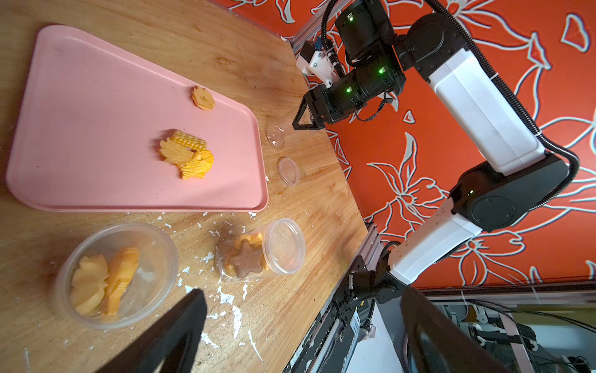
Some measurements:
Centering the claw on the tan cookie near <203, 100> means moving it one hundred seventy-three millimetres to the left and forty millimetres up.
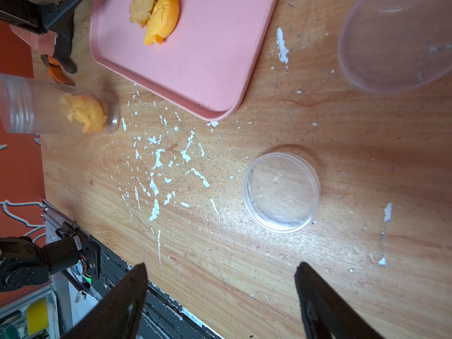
Centering the claw on the pink tray near <196, 69> means moving it thirty millimetres to the left and eighty-two millimetres up.
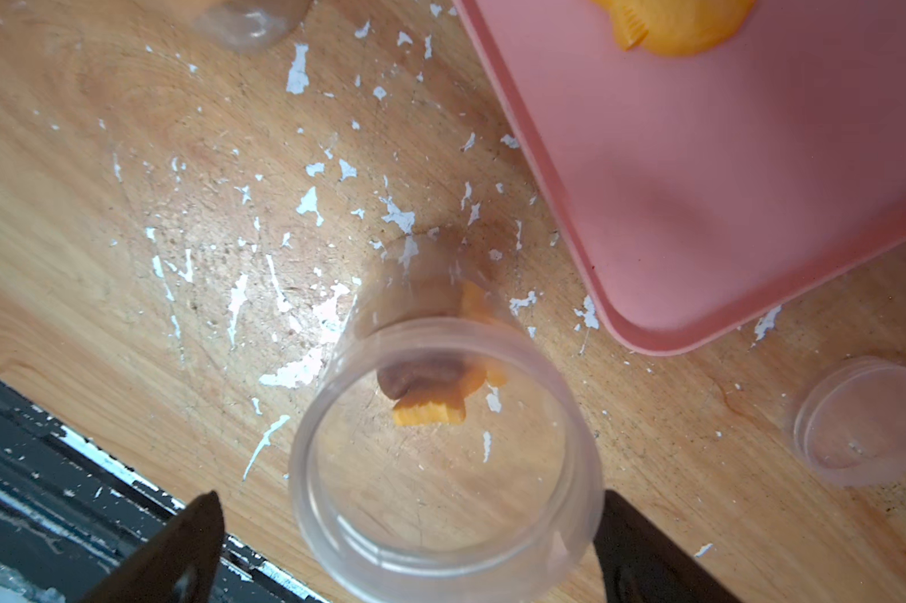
Centering the claw on the pink tray near <735, 170> means moving it one hundred forty-seven millimetres to the right and fifty-seven millimetres up.
